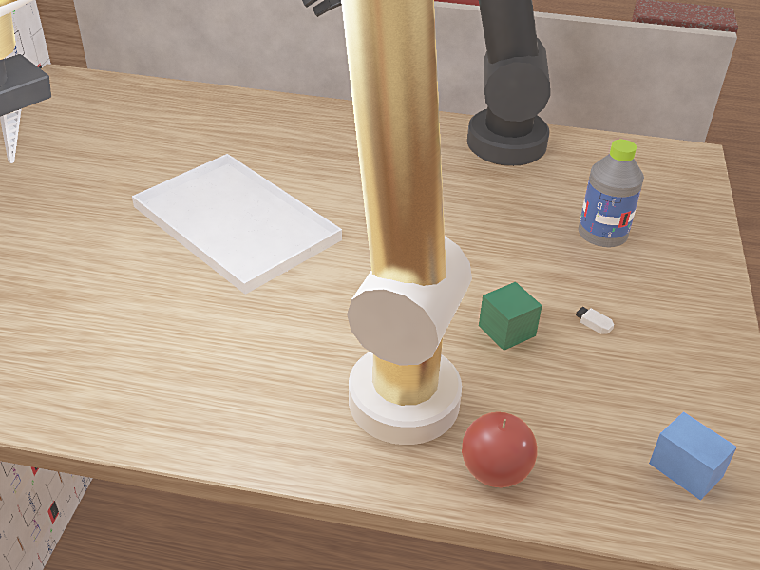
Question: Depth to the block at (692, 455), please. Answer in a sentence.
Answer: The image puts the block at (692, 455) at a depth of 32.0 inches.

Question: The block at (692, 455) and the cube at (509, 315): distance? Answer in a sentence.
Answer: Measured point to point, the block at (692, 455) and the cube at (509, 315) are 9.4 inches apart.

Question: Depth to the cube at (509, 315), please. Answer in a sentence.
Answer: Judging by eye, the cube at (509, 315) is 37.4 inches from the camera.

